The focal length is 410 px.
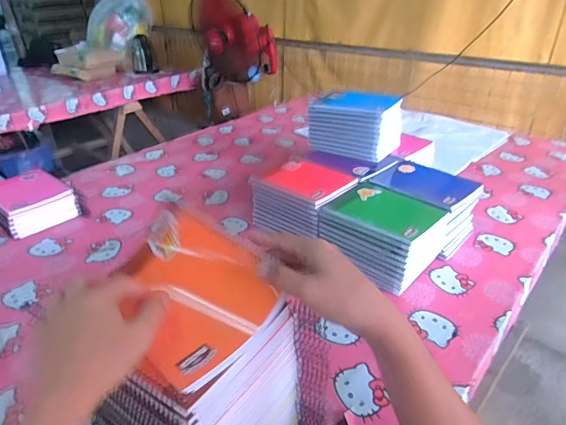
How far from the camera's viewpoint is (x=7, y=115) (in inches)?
79.43

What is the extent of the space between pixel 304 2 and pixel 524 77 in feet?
4.03

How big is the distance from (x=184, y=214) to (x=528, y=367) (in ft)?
5.19

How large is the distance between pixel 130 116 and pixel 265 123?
1.27 m

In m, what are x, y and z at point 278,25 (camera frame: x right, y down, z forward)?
(-0.025, -1.103, 2.438)

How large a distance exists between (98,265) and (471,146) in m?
1.20

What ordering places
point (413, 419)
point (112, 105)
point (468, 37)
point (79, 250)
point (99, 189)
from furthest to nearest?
1. point (112, 105)
2. point (468, 37)
3. point (99, 189)
4. point (79, 250)
5. point (413, 419)

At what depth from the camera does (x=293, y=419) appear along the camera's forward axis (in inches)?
20.83

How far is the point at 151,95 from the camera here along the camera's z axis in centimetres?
259.2

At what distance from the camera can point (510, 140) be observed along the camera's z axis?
4.648 feet

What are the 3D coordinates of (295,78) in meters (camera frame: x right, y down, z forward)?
(0.071, -0.733, 2.262)

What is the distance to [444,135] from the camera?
1.48 metres

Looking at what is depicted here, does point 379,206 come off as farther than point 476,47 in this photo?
No

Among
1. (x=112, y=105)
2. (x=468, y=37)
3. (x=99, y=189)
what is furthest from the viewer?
(x=112, y=105)

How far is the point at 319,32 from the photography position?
223.9 centimetres

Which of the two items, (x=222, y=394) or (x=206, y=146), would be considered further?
(x=206, y=146)

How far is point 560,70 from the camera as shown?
1.38 m

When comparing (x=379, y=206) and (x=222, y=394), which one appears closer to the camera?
(x=222, y=394)

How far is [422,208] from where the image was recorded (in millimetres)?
816

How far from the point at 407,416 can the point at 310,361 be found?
0.14m

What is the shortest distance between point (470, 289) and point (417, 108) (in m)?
1.21

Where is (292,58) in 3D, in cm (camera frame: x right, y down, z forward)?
(5.2, -82.0, 219.9)

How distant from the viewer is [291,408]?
1.708ft
